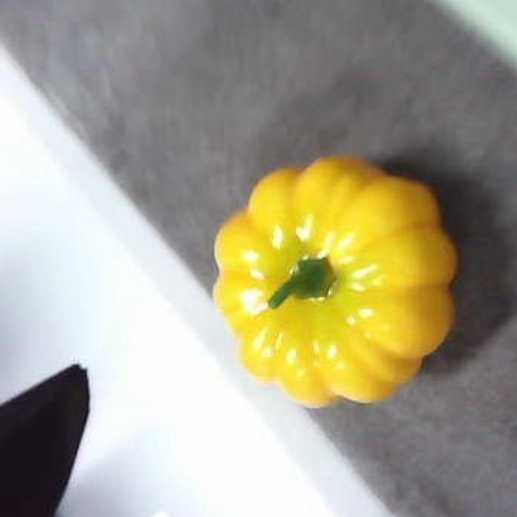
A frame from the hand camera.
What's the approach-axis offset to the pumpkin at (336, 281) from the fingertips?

Still 8.2 centimetres.

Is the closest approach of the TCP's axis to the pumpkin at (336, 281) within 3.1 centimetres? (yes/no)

Yes.

